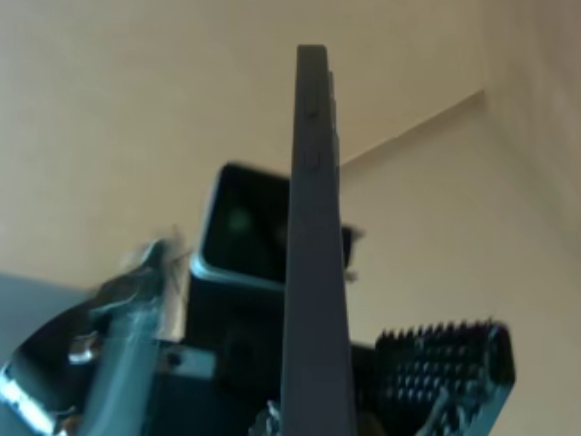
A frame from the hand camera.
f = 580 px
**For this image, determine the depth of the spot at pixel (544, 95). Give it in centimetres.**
~59.4 cm

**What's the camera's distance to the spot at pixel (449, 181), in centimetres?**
~98.6 cm

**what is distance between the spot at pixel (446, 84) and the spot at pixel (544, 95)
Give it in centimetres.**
~28.1 cm

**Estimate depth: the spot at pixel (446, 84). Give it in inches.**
~34.0 in

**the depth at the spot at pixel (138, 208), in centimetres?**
~86.7 cm

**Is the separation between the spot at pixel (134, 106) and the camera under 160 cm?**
yes

